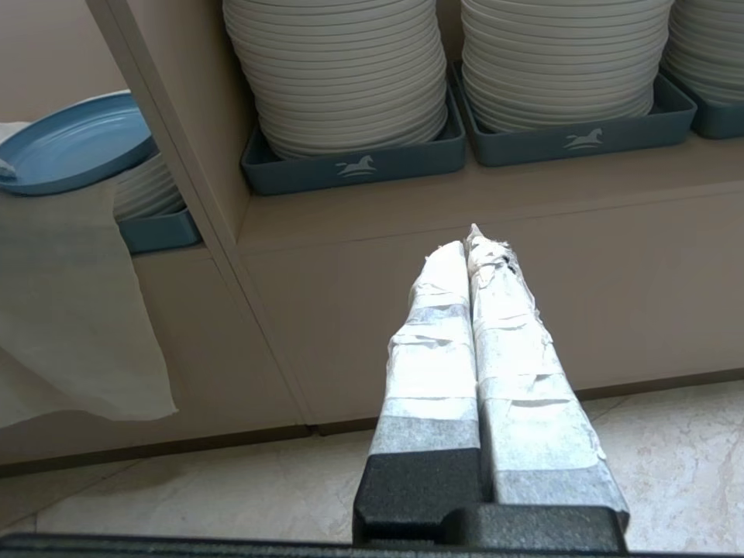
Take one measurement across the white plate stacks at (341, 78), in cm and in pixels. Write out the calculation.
Actual size ≈ 21.9 cm
Opposite edges: (246, 78), (445, 78)
Size in pixels = 445 - 246 = 199 px
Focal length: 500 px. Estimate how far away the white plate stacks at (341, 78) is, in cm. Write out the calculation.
Distance = focal length · actual size / size in pixels = 500 · 21.9 / 199 = 55.0 cm
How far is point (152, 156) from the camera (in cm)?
51.3
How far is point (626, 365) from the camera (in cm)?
72.6
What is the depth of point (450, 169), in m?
0.576
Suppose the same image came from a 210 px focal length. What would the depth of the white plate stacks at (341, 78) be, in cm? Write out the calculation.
Distance = focal length · actual size / size in pixels = 210 · 21.9 / 199 = 23.1 cm
